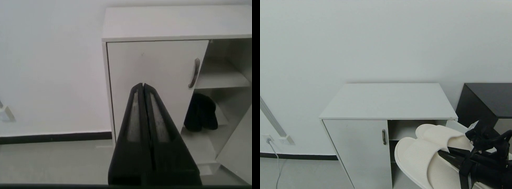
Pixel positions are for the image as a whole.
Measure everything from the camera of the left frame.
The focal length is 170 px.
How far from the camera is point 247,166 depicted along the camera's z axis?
24.30 inches

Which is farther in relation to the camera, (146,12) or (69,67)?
(69,67)

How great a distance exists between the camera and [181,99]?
45.5cm

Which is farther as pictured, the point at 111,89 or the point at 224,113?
the point at 224,113

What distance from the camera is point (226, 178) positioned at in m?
0.801

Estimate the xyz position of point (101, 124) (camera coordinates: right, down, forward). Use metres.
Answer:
(-0.125, 0.152, 0.884)

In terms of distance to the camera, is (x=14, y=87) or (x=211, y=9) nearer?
(x=211, y=9)

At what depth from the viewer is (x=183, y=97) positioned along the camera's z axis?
451mm

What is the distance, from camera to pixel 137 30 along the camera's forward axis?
354mm

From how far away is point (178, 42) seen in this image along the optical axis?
0.347 meters

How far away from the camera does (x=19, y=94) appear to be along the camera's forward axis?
28.76 inches

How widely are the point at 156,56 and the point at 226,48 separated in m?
0.426

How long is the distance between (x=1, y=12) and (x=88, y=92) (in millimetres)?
383

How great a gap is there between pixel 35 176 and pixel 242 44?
101.6 centimetres

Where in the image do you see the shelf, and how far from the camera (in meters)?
(221, 80), 0.533 meters

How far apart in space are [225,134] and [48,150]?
84.4 cm

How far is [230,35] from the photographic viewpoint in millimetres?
345

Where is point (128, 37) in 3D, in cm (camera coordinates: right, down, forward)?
(0.4, -10.8, 33.0)
